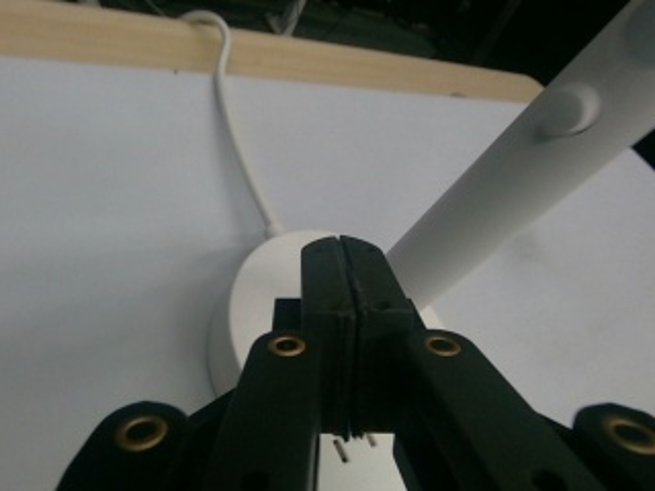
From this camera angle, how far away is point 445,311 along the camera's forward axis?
0.256 m

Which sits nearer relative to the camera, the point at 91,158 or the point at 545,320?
the point at 91,158

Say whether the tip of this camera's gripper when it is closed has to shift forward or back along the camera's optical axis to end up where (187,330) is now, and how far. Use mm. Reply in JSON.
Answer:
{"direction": "forward", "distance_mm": 61}

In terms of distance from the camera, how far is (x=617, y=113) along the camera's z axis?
9.1 cm

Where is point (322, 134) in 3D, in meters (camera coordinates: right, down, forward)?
(-0.004, -0.075, 0.300)

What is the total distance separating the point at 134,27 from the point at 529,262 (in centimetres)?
32.8

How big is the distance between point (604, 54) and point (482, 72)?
541mm

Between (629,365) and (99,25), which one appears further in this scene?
(629,365)

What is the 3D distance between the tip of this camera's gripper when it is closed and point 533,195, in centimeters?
5.1

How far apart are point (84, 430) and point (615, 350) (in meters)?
0.322

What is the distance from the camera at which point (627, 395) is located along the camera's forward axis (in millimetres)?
288

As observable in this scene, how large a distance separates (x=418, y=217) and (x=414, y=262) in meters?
0.168

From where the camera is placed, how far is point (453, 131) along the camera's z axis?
0.393 meters

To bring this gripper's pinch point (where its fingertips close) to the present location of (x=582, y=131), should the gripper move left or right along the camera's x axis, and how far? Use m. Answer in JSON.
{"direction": "right", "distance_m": 0.051}

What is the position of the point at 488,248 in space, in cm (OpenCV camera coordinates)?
(4.3, 0.1, 12.3)

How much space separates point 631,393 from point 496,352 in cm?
10.9

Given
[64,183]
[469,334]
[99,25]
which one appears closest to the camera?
[64,183]

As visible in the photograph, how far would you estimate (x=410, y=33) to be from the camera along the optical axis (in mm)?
2469

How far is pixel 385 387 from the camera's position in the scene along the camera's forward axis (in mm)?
78

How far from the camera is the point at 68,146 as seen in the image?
7.84 inches

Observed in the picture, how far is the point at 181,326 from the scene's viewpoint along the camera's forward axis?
0.575ft

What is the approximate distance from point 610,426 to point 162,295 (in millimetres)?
159

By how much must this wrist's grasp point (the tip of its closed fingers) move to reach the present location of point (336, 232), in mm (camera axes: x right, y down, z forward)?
(3, -15, 138)

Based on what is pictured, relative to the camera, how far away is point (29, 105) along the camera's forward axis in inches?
7.96

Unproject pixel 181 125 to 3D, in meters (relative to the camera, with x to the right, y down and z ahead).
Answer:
(-0.081, -0.066, 0.241)

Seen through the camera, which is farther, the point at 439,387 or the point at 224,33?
the point at 224,33

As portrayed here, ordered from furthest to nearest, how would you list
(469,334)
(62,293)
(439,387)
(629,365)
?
(629,365) → (469,334) → (62,293) → (439,387)
